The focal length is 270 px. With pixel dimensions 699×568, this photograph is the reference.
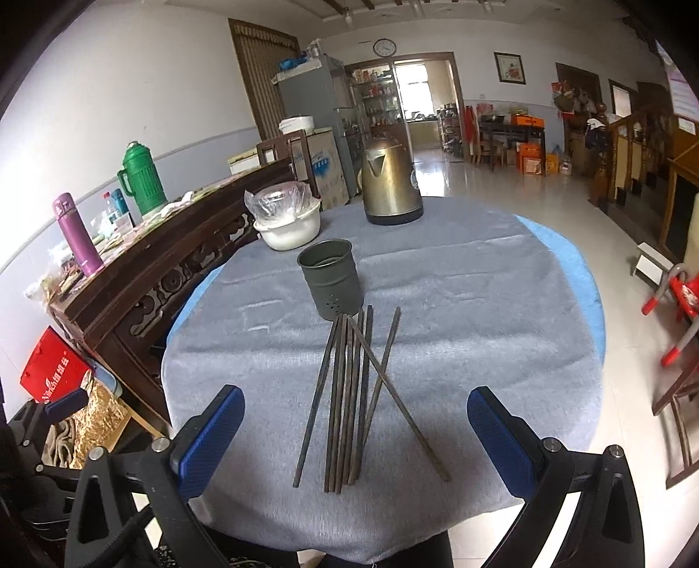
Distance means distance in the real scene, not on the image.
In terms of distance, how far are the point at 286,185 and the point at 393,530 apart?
2.226 feet

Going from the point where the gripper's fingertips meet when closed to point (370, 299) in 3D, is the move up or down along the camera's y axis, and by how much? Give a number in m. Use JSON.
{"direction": "up", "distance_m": 0.051}

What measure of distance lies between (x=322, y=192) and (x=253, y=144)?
0.900m

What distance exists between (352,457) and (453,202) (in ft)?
2.331

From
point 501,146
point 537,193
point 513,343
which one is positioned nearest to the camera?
point 513,343

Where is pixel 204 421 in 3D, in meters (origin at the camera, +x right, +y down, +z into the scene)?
(-0.055, 0.042, 0.081)

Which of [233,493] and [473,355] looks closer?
[233,493]

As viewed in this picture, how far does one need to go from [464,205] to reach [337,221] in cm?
36.9

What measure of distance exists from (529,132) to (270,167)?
12.576ft

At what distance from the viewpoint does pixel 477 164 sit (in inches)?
137.87

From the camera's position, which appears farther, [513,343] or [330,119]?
[330,119]

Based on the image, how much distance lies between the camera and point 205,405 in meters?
0.325

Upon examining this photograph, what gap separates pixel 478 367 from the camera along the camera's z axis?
288 mm

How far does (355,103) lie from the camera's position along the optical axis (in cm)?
294.9

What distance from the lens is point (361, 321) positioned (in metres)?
0.390

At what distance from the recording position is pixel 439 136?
162.12 inches

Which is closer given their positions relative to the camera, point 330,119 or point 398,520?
point 398,520

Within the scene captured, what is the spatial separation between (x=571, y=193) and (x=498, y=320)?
3.378 m

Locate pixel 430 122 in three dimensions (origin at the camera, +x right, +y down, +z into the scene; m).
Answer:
(1.403, -3.433, 3.948)

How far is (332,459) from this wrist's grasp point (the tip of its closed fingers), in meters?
0.161

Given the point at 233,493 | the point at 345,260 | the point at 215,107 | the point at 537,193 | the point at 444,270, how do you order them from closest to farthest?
the point at 233,493
the point at 345,260
the point at 444,270
the point at 215,107
the point at 537,193

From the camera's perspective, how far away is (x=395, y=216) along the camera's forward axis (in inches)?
24.79

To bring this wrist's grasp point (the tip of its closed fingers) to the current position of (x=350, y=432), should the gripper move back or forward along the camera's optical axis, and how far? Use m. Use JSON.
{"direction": "forward", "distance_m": 0.131}

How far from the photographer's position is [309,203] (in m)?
0.627

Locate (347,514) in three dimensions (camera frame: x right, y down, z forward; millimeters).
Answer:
(-6, 190, 194)

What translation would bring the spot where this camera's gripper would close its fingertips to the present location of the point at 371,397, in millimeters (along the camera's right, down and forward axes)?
(19, 64, 164)

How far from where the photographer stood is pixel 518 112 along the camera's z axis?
2.790 metres
